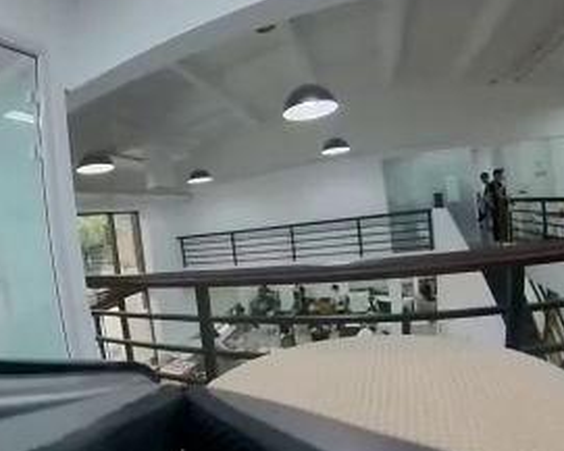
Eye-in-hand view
How far are the dark railing located at (413, 262) and point (32, 248) from each other, in meters? Return JSON. -> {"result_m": 1.9}
Estimate how far point (425, 171) lies from point (252, 152) in the physical scene. I need it in meters. Return JSON. -> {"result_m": 4.3}
Say the depth of the dark railing located at (413, 262). I need it in meters. Return JSON. -> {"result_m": 1.3}
Looking at this photo, what's the depth of point (36, 304), in meters? Return JSON. -> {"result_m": 1.4}
What's the distance from my viewpoint to point (315, 387), in meters? Return JSON. -> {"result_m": 0.8}
In this picture, how far from the camera is point (32, 248), in meters? Return JSON. -> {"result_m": 1.4}
What's the spatial distance between point (334, 194) and point (36, 304), in meters? Return JSON. -> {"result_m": 7.3}
